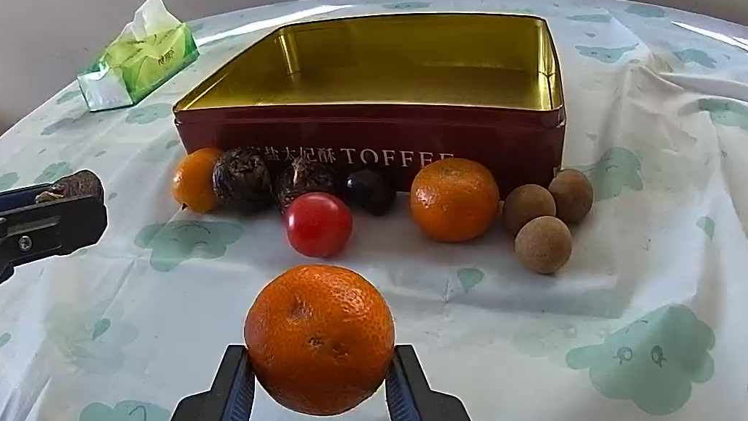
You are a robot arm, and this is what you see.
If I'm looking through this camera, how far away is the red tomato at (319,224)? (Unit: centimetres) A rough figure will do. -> Approximately 20 centimetres.
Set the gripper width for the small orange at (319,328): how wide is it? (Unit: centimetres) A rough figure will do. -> The small orange at (319,328): about 4 centimetres.
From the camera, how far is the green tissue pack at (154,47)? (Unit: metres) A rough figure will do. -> 0.47 metres, roughly.
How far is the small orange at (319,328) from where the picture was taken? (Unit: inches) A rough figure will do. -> 4 inches, roughly.
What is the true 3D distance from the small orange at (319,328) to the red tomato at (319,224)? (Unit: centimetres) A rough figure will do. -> roughly 10 centimetres
